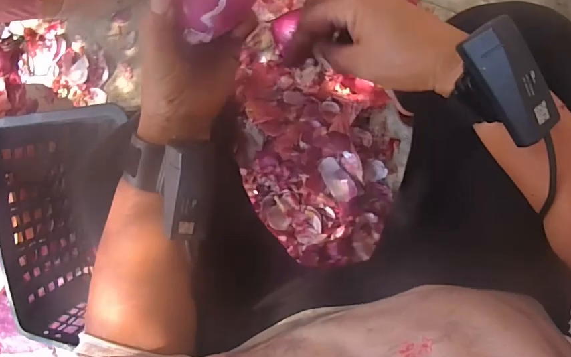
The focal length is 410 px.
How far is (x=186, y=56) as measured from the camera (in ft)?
0.860

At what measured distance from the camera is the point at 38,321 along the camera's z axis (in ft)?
2.341

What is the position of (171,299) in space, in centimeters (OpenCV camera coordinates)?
(-8.8, 9.3, 30.0)

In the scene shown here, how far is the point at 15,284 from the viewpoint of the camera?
0.702 metres

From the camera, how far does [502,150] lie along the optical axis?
252 millimetres

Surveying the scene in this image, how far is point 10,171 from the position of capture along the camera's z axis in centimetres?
71.1

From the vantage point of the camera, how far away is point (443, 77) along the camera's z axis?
242 millimetres

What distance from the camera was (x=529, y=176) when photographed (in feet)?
0.800

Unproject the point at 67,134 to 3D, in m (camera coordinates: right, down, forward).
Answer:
(-0.527, -0.108, 0.891)

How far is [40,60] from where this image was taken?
859 millimetres

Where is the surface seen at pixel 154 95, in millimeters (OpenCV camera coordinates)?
(-91, -58, 274)

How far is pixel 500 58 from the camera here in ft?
0.610

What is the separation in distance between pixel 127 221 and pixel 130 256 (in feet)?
0.087
